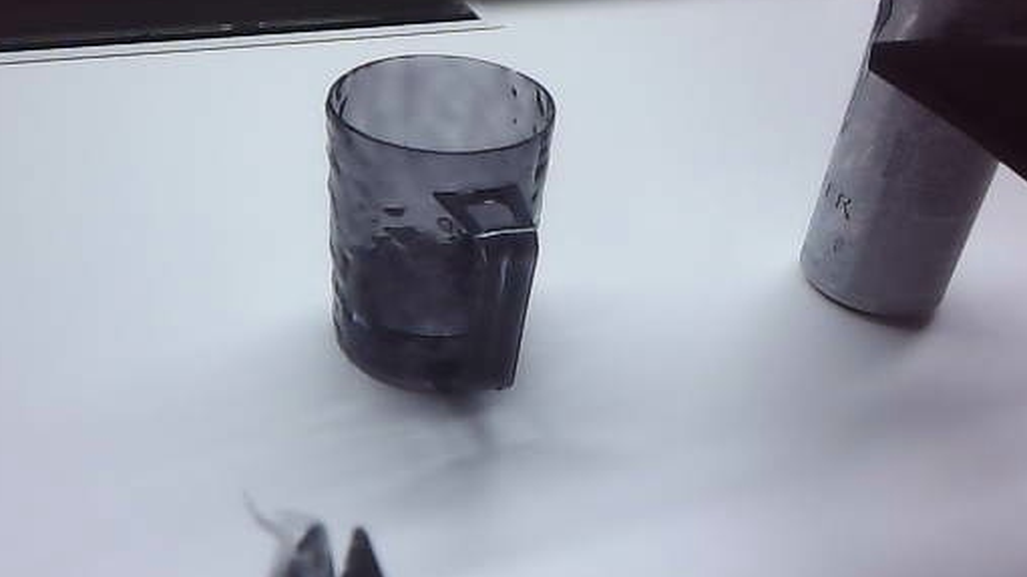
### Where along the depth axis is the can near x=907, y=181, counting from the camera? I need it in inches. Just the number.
13.4

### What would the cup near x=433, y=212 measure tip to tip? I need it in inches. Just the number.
4.7

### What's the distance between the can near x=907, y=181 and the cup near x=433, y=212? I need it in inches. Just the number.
7.4

